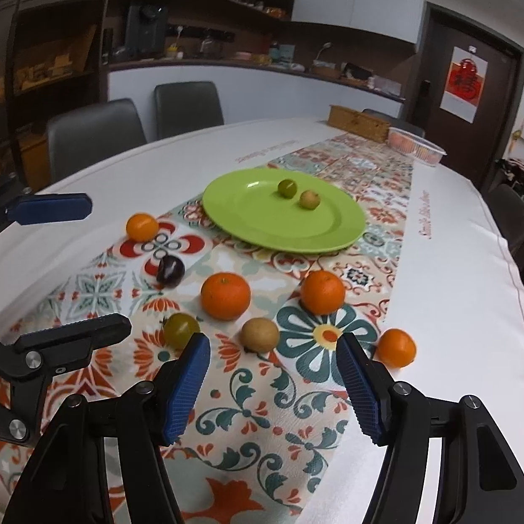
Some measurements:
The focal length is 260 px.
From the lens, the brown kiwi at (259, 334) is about 18.0 cm away.
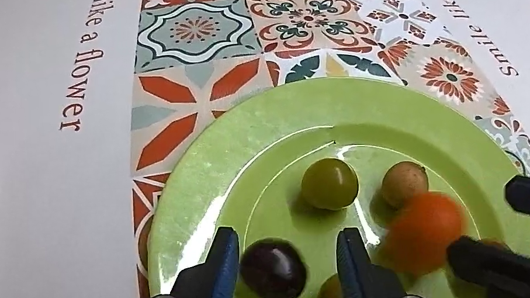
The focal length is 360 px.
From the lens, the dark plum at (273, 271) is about 14.6 cm away.
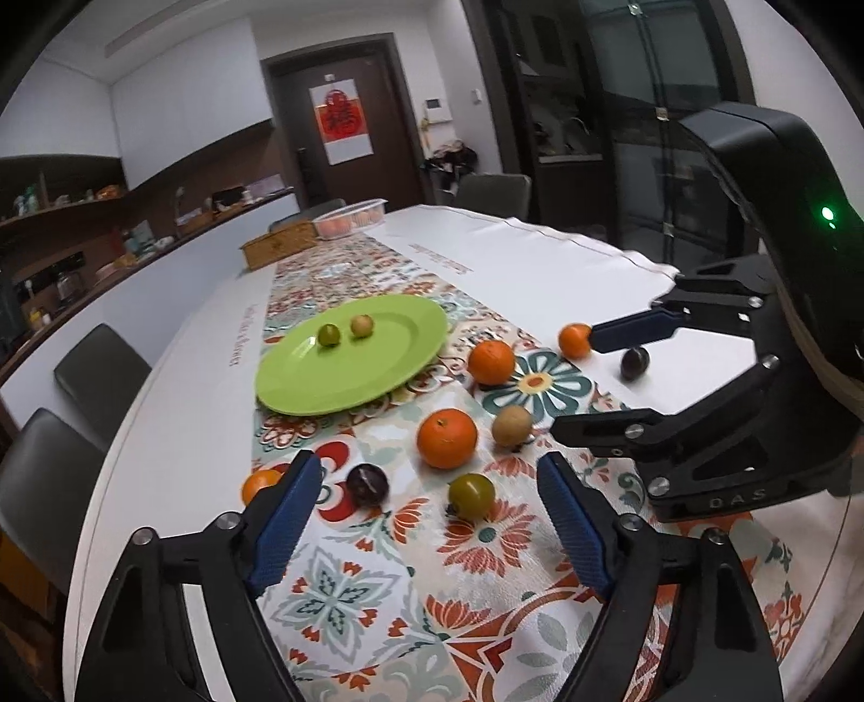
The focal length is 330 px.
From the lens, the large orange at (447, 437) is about 20.1 cm away.
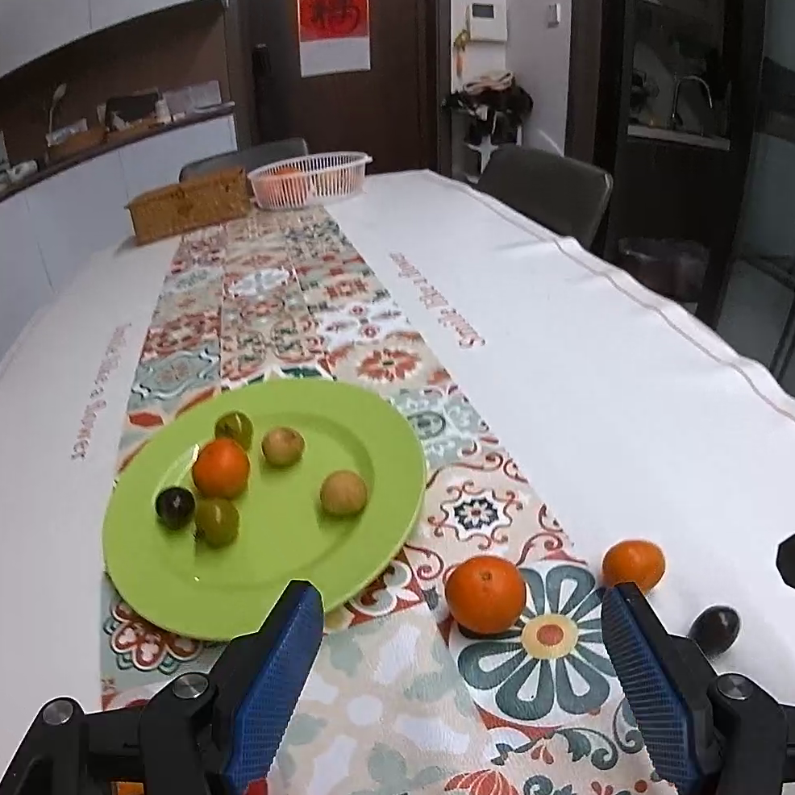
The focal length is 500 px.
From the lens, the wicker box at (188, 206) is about 78.7 cm away.
